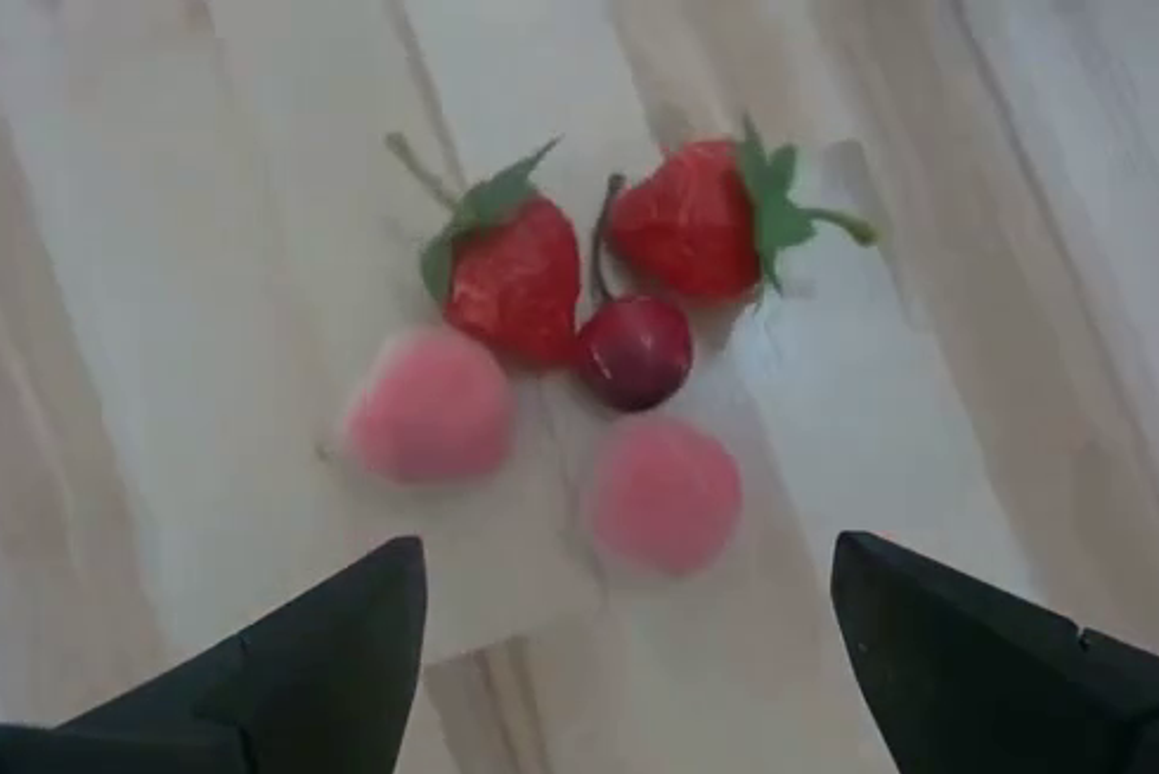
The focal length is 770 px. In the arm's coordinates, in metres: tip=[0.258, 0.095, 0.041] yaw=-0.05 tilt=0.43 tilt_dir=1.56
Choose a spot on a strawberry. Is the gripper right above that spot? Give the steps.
Strawberry: pixel (706, 223)
Where the gripper would land: (615, 540)
Gap right in the picture ≈ 0.017 m
Gap up in the picture ≈ 0.061 m
Picture right, in the arm's axes = (cos(yaw), sin(yaw)) = (cos(-0.05), sin(-0.05)) = (0.999, -0.050)
Picture up, in the arm's axes = (-sin(yaw), cos(yaw)) = (0.050, 0.999)
Move = gap right × picture right + gap up × picture up = 0.017 × (0.999, -0.050) + 0.061 × (0.050, 0.999) = (0.020, 0.060) m
New position = tip + move = (0.258, 0.095) + (0.020, 0.060) = (0.278, 0.155) m
Length of the move = √(0.020² + 0.060²) = 0.063 m
Lined up (within 0.02 m)? 0.063 ≥ 0.02, so no
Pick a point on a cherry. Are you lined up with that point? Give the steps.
Cherry: pixel (637, 334)
Where the gripper would land: (615, 540)
Gap right in the picture ≈ 0.004 m
Gap up in the picture ≈ 0.041 m
Picture right, in the arm's axes = (cos(yaw), sin(yaw)) = (cos(-0.05), sin(-0.05)) = (0.999, -0.050)
Picture up, in the arm's axes = (-sin(yaw), cos(yaw)) = (0.050, 0.999)
Move = gap right × picture right + gap up × picture up = 0.004 × (0.999, -0.050) + 0.041 × (0.050, 0.999) = (0.006, 0.041) m
New position = tip + move = (0.258, 0.095) + (0.006, 0.041) = (0.264, 0.136) m
Length of the move = √(0.006² + 0.041²) = 0.041 m
Lined up (within 0.02 m)? 0.041 ≥ 0.02, so no
